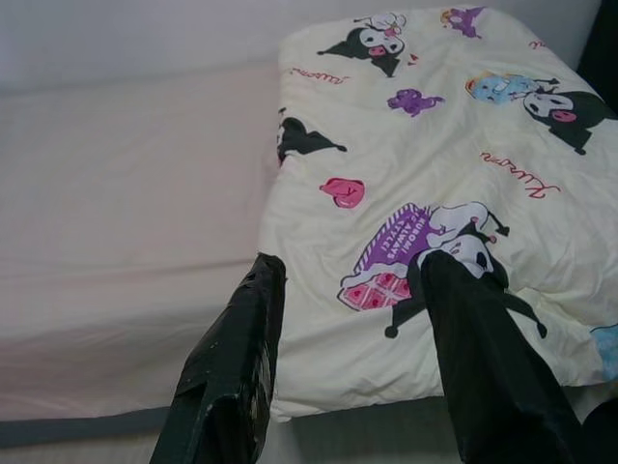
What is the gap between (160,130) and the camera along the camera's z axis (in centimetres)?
95.1

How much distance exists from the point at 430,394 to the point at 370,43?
832mm

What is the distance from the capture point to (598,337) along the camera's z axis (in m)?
0.502

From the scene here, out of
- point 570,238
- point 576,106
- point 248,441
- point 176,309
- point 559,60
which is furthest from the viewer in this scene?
point 559,60

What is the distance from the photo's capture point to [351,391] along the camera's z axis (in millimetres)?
471

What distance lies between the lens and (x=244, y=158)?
837mm

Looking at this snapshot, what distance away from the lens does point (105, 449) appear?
2.887ft

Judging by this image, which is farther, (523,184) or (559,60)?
(559,60)

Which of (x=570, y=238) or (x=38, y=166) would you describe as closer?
(x=570, y=238)

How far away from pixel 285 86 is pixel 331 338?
0.624 metres

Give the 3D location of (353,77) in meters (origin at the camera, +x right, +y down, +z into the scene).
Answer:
(0.095, -0.346, 0.896)

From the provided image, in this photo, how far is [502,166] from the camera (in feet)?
2.064

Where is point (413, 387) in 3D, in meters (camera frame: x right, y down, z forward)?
(0.119, 0.184, 0.463)

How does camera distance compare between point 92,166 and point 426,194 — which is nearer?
point 426,194

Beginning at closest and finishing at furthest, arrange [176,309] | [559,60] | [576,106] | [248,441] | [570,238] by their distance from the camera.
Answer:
[248,441] < [570,238] < [176,309] < [576,106] < [559,60]

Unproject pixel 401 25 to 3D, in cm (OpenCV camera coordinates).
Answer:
(22.6, -51.9, 99.8)

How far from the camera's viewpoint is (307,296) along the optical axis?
0.519 m

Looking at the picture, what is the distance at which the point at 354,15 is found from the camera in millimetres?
1093

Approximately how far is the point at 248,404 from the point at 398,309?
454mm

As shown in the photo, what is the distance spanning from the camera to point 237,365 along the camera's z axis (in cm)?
6.5

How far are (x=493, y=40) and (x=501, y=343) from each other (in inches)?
42.03

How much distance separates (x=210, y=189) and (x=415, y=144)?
0.400 meters

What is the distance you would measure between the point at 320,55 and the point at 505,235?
25.82 inches
